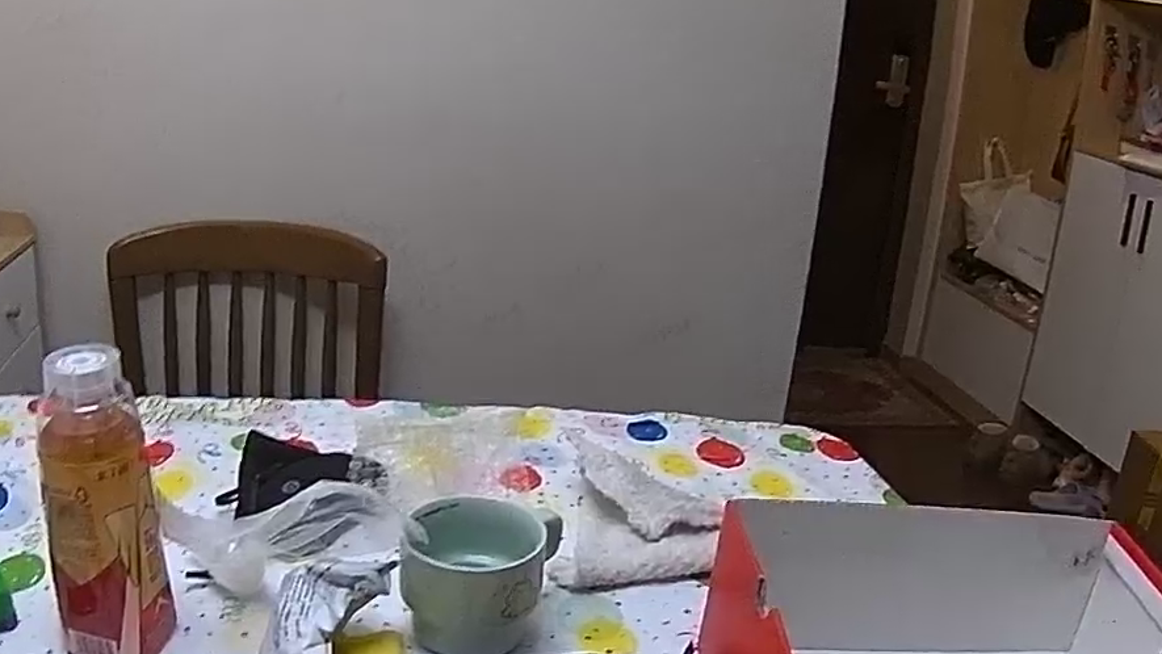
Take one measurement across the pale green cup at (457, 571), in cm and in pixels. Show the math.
True span ≈ 8.5 cm
Endpoints: (402, 553), (539, 599)
Apparent span = √((539 - 402)² + (599 - 553)²) = 145 px
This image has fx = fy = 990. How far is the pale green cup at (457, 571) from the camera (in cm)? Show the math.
Depth = focal length · true span / apparent span = 990 · 8.5 / 145 = 58.0 cm
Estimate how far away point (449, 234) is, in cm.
152.2
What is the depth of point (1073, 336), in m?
2.53
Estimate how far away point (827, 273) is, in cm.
335.3
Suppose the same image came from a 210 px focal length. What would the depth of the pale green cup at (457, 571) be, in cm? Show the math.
Depth = focal length · true span / apparent span = 210 · 8.5 / 145 = 12.3 cm
